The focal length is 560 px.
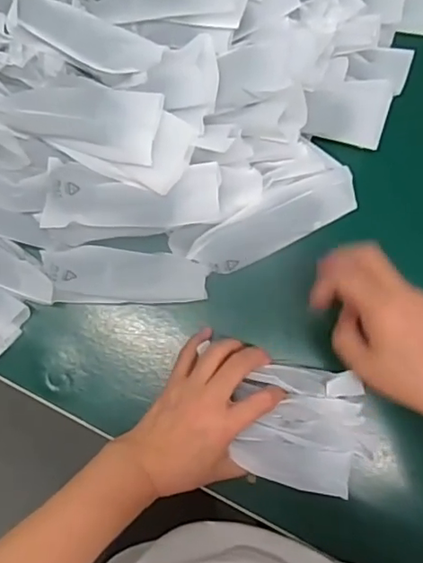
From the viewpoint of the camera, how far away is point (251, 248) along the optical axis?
1.663ft

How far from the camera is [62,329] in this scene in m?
0.525

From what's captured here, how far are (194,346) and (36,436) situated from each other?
175.9 cm

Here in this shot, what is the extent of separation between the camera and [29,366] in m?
0.511

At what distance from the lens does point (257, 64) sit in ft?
1.482

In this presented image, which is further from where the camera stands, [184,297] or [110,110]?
[184,297]

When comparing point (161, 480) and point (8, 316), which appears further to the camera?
point (8, 316)

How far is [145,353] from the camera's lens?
20.48 inches

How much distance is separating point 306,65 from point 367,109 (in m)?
0.079

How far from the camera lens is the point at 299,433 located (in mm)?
471

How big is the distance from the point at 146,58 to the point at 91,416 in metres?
0.314

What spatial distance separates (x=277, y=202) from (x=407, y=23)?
0.669ft

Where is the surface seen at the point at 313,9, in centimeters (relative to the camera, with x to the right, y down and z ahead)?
(8.5, -22.9, 48.9)

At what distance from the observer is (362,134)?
511mm

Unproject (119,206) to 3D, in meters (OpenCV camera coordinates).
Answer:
(-0.080, -0.064, 0.481)

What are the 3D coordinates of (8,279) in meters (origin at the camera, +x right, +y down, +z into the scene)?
(-0.182, -0.002, 0.488)

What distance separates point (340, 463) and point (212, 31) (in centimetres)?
36.0

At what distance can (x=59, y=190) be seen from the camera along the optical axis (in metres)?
0.476

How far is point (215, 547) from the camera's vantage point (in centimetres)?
46.1

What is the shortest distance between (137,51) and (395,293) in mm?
272

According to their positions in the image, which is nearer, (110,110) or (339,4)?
(110,110)
